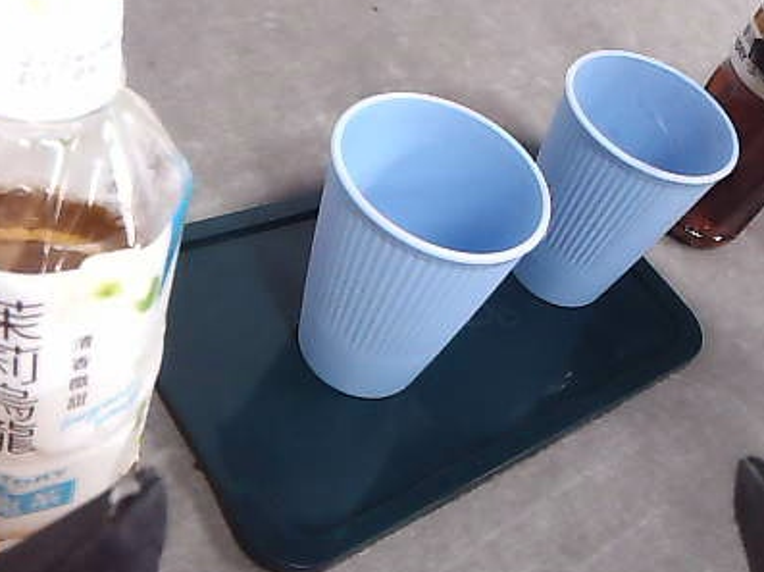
On the horizontal axis of the image, the gripper is positioned relative to the cap at pixel x=25, y=12 on the right.
toward the cap at pixel x=25, y=12, the camera-relative depth direction for the blue cup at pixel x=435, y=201: closer
Pushing the blue cup to the bottle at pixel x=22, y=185 moves it, in depth from the camera, closer
The bottle, compared to the blue cup, appears on the left side in the image.
The way the blue cup must go, vertically in the frame, to land at the cap at pixel x=25, y=12 is up.
